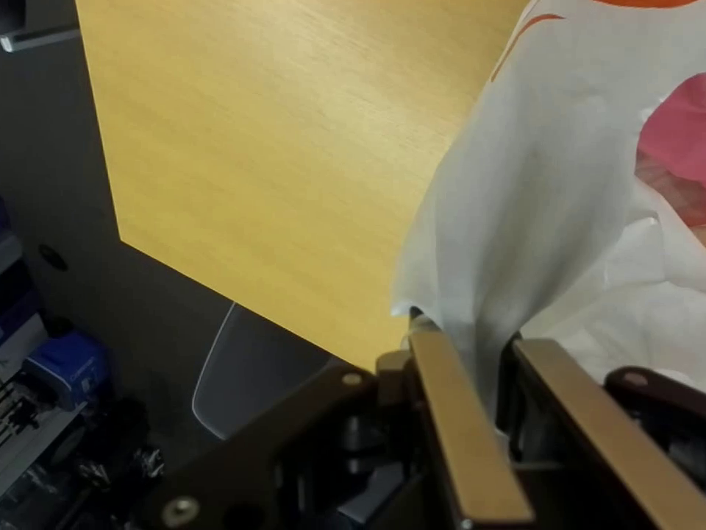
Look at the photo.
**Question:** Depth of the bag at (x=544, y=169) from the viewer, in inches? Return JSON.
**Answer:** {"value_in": 5.6}

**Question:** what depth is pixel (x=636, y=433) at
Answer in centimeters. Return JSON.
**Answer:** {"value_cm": 9.3}

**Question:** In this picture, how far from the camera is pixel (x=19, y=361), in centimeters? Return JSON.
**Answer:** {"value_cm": 361.6}

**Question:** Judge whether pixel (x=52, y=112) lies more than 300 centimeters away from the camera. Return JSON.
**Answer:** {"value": false}

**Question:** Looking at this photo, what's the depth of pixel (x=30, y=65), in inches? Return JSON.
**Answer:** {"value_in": 83.9}

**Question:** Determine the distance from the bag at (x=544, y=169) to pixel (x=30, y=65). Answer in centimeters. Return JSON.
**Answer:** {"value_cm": 250.2}

